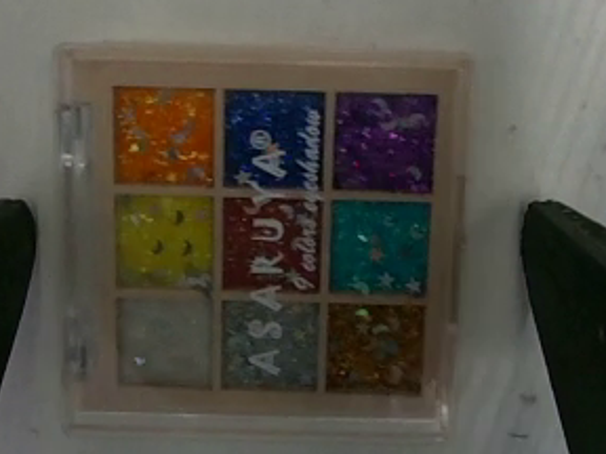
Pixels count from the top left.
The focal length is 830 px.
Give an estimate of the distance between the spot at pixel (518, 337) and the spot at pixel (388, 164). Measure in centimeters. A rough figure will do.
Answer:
4 cm
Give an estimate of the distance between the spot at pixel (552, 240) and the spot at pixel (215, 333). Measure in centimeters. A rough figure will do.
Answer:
6 cm
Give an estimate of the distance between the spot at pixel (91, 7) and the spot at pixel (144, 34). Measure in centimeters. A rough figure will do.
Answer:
1 cm
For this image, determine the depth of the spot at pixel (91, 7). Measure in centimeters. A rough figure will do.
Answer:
14 cm
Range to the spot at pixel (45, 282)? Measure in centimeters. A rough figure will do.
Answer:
15 cm
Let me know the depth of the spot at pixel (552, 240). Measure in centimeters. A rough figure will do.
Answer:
14 cm
